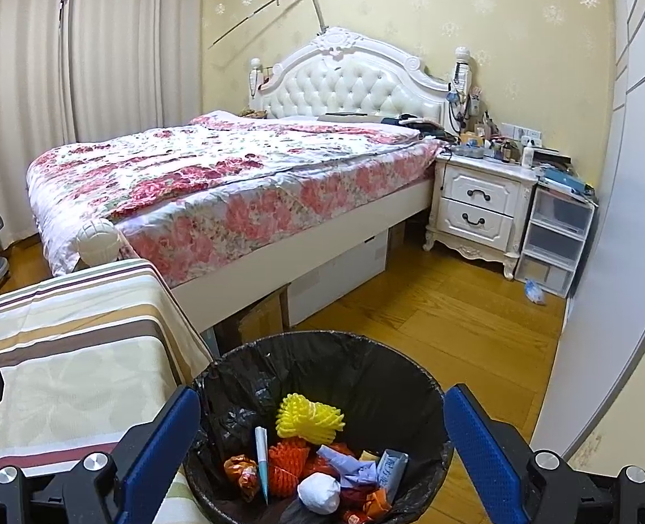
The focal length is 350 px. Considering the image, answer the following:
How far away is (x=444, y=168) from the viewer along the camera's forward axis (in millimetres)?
1690

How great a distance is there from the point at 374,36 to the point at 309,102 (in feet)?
2.393

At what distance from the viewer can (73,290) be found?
382 millimetres

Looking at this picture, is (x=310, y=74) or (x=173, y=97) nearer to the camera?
(x=310, y=74)

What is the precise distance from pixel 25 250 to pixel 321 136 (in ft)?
8.074

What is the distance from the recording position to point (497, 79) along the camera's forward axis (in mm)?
1701

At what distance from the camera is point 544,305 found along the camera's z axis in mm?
1451

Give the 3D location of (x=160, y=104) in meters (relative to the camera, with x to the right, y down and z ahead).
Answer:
(-1.467, -1.478, 2.727)

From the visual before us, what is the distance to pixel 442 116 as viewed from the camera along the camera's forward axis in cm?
194.0

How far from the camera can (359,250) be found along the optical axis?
1.485 m

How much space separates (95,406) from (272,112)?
2.904 m

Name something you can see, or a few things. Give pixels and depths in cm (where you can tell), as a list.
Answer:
- small blue-grey packet [392, 470]: 32.4 cm
- orange foam net [287, 462]
- white crumpled ball [319, 494]: 30.3 cm
- yellow foam net [311, 417]
- pale purple wad [350, 468]: 32.7 cm
- trash bin [323, 442]: 36.6 cm

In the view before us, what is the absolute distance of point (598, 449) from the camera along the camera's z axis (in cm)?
29.1

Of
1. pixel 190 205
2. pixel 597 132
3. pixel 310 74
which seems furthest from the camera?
pixel 310 74

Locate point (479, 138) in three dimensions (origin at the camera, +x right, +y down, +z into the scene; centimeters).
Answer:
(88.1, -71.9, 176.4)

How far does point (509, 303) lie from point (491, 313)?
0.495 ft

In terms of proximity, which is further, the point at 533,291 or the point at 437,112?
the point at 437,112

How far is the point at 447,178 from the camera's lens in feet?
5.568
